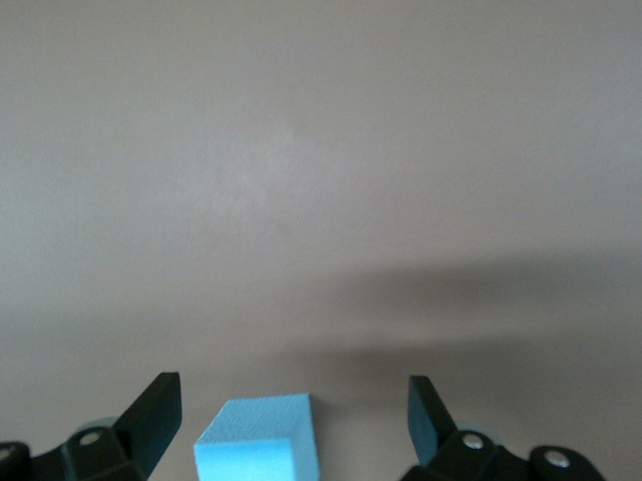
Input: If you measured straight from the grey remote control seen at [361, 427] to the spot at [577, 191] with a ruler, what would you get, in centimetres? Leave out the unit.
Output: not in frame
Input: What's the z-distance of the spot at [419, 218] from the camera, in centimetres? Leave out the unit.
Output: 26.0
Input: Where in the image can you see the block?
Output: [258, 439]
